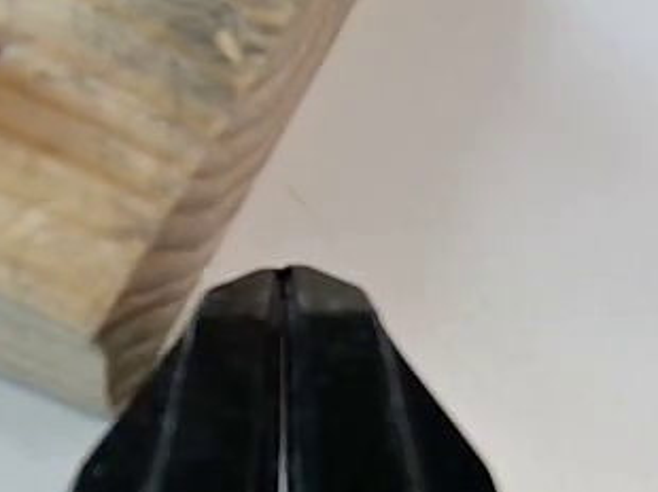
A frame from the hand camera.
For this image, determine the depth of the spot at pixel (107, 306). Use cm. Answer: Depth: 7.2 centimeters.
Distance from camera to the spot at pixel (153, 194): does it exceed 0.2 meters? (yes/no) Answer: No.
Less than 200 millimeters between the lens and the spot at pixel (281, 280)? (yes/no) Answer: Yes.
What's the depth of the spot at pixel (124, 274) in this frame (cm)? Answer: Looks like 7.3 centimeters.
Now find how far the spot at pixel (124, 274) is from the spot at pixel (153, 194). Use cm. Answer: It comes to 1.2 centimeters.
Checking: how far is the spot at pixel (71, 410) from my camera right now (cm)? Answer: 8.6 centimeters, roughly.
